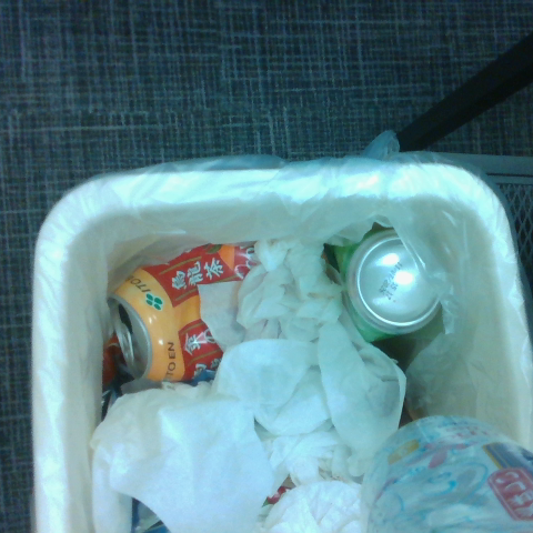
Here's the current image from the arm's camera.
Input: If the robot picked up the orange can @ (164, 317), would it need to carry it left or right to reach the green can @ (391, 291)? Answer in JSON.
Output: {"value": "right"}
Input: Is the green can @ (391, 291) narrow enough to fit between fingers with a 0.02 metres opening? Answer in JSON.
Output: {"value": false}
